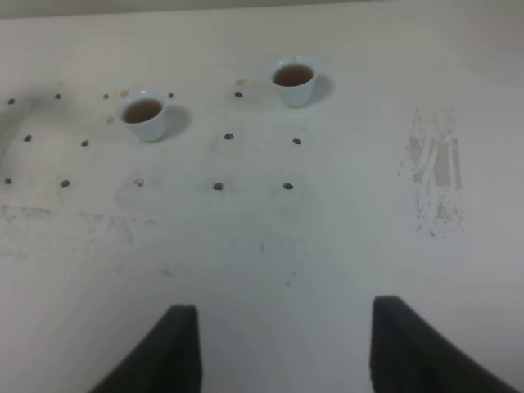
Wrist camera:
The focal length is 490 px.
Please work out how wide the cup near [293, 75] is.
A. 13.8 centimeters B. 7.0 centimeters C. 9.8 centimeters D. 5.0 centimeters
D
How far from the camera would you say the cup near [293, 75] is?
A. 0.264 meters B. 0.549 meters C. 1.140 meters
B
